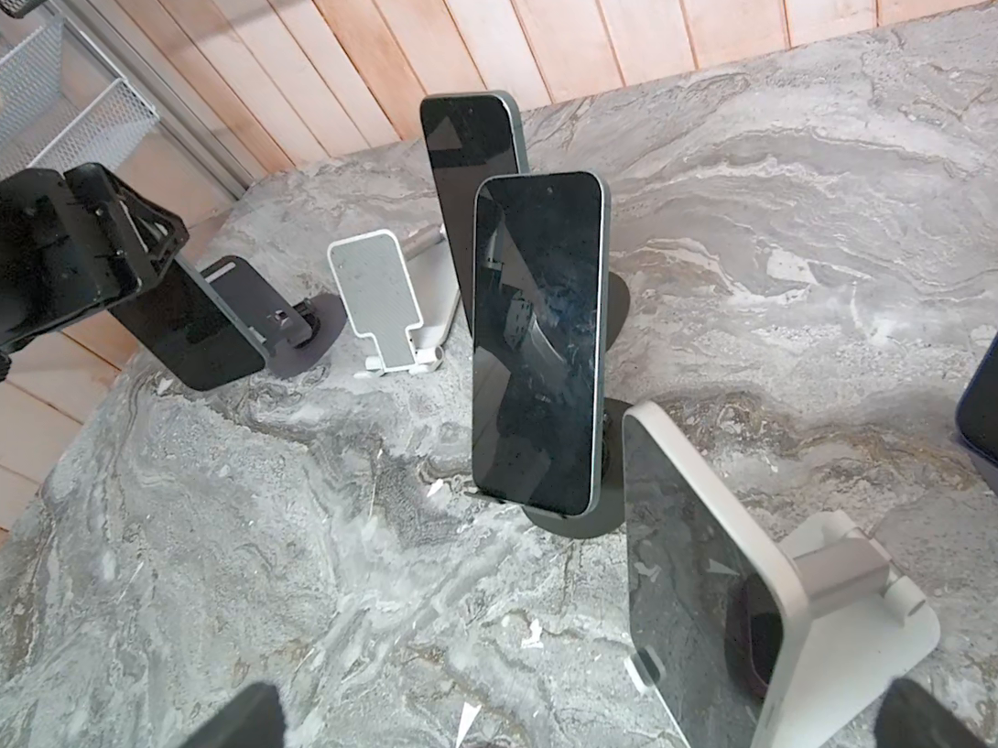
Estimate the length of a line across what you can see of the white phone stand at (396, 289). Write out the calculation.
Actual span ≈ 9.9 cm
Edges: (382, 229), (417, 371)
Span in pixels = sqrt((417 - 382)^2 + (371 - 229)^2) = 146 px
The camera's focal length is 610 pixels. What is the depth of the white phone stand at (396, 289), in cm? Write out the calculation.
Distance from the camera = focal length * actual span / span in pixels = 610 * 9.9 / 146 = 41.4 cm
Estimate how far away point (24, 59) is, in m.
0.552
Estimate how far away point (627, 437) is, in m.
0.183
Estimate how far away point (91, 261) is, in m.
0.312
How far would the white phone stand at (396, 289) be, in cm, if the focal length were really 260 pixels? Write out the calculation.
Distance from the camera = focal length * actual span / span in pixels = 260 * 9.9 / 146 = 17.6 cm
